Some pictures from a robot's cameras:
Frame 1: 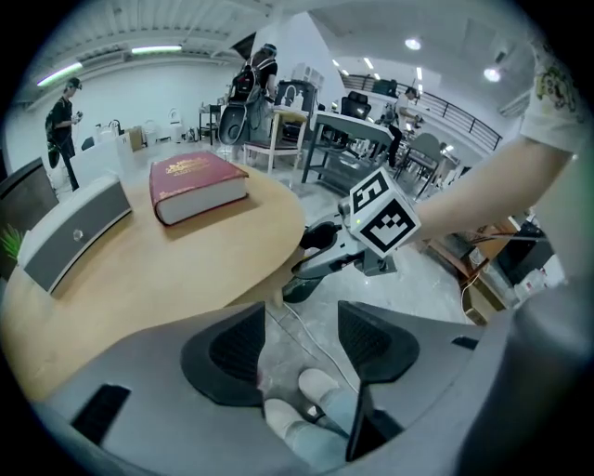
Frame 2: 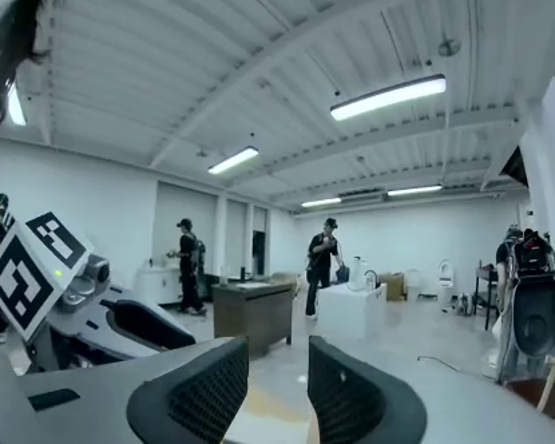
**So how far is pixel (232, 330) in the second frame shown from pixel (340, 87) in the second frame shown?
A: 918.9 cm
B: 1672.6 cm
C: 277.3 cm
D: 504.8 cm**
C

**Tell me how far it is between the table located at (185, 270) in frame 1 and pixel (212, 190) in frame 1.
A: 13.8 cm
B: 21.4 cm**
A

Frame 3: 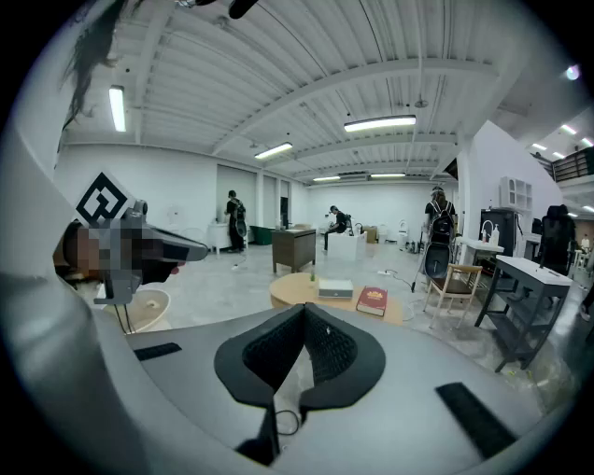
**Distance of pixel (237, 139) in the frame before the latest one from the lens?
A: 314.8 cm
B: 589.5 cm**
A

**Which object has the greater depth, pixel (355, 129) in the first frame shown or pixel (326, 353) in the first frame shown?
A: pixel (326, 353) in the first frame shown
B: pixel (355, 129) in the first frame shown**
B

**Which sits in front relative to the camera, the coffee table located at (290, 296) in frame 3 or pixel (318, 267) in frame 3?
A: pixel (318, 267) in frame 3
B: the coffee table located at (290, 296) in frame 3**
B

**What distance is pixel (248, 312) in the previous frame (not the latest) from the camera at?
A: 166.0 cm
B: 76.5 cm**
A

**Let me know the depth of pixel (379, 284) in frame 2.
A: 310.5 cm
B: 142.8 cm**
A

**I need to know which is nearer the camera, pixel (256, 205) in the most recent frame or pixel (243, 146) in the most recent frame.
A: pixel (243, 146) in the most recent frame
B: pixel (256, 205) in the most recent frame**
A

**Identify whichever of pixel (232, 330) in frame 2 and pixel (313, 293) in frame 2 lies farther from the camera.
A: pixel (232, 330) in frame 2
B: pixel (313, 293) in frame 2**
B

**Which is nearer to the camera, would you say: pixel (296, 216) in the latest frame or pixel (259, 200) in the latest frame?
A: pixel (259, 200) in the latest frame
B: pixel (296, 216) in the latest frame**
A

